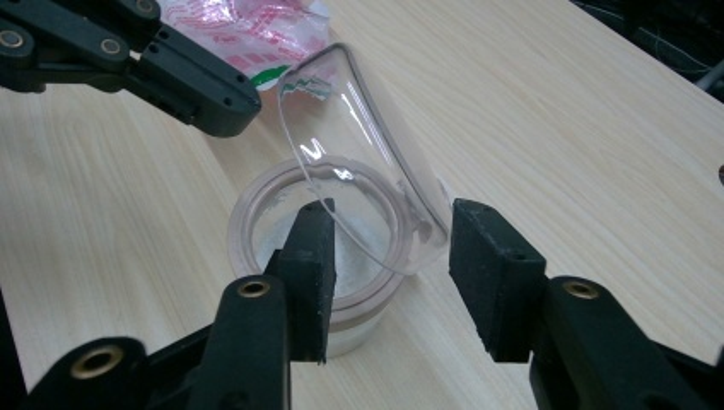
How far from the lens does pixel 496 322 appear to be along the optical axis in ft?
0.253

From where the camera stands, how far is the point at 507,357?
0.258 ft

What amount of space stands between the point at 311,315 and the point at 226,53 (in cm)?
25.3

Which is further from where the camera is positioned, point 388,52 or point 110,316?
point 388,52

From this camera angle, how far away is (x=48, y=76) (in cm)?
10.9

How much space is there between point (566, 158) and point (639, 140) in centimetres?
8.2

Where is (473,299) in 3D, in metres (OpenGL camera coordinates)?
(0.027, -0.022, -0.087)

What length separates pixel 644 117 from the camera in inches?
13.75

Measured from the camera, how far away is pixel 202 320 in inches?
8.73

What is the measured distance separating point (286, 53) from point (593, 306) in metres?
0.285

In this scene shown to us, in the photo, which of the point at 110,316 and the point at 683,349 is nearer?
the point at 110,316

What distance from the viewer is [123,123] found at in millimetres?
290

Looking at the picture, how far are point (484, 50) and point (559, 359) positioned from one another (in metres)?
0.372

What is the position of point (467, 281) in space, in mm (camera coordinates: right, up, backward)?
(27, -19, -92)

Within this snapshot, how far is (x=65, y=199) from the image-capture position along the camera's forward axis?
0.253 m

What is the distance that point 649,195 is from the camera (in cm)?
30.2

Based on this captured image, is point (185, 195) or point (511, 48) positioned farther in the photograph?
point (511, 48)

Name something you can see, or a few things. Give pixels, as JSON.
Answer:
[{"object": "raised lid", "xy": [359, 163]}]
